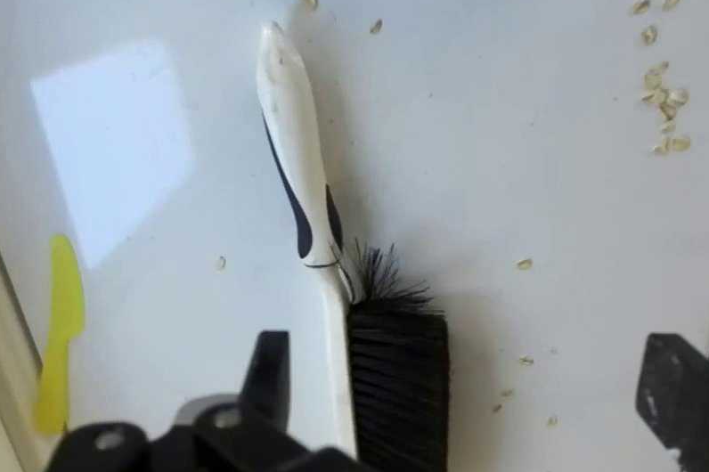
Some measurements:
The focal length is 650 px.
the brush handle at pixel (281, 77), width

around 24 millimetres

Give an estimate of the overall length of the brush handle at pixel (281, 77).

around 130 millimetres

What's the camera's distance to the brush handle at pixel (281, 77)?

around 323 millimetres

